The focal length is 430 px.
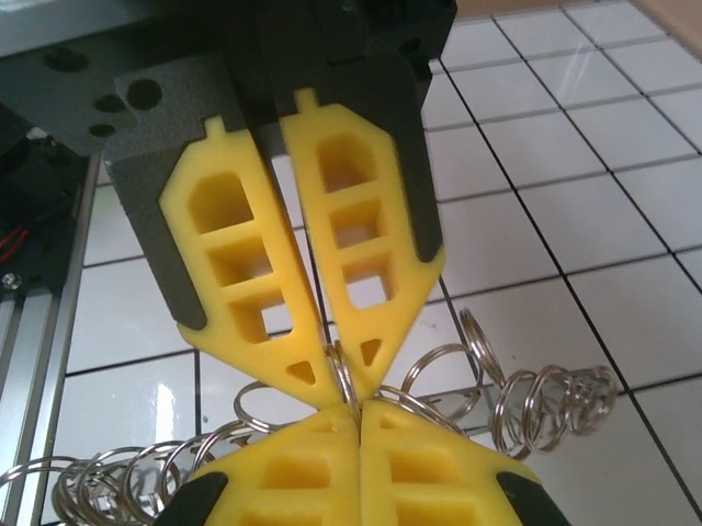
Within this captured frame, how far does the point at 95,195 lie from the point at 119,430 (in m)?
0.240

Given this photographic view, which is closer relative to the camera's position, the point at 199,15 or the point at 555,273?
the point at 199,15

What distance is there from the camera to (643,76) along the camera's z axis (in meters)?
0.504

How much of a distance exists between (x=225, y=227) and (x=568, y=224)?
372 millimetres

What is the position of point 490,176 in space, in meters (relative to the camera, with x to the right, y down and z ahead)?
(0.137, -0.088, 0.422)

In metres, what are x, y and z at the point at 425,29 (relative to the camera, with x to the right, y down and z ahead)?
(0.018, -0.059, 0.107)

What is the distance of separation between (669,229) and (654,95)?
200mm

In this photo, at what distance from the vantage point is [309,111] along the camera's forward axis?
0.079m

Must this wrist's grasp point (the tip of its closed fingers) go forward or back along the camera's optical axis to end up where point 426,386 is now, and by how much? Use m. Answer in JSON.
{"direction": "forward", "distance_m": 0.218}

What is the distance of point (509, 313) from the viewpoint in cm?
34.0

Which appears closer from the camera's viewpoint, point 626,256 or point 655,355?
point 655,355

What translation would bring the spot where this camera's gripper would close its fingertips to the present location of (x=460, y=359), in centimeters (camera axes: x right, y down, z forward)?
(7.9, 3.4, 22.7)

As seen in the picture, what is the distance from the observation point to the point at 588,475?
0.275 meters

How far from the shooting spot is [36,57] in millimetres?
74

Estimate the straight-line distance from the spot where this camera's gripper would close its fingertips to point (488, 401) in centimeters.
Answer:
23.6

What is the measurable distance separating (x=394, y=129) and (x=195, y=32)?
0.133 ft

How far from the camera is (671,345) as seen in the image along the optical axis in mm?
321

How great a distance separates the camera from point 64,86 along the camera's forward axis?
82mm

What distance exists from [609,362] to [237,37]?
33.6cm

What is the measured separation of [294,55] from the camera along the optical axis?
0.253 feet

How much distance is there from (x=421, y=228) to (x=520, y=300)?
29.0 centimetres

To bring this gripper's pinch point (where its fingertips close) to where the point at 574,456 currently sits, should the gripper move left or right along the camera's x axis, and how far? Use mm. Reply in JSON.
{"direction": "right", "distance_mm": 145}

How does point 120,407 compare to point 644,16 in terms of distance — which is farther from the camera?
point 644,16

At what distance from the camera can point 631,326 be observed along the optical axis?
0.331 m

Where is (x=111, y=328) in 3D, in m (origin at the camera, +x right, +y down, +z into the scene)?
(-0.191, 0.048, 0.343)

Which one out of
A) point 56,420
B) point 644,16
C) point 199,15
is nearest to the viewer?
point 199,15

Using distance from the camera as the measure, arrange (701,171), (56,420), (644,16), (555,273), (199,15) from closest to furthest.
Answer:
(199,15), (56,420), (555,273), (701,171), (644,16)
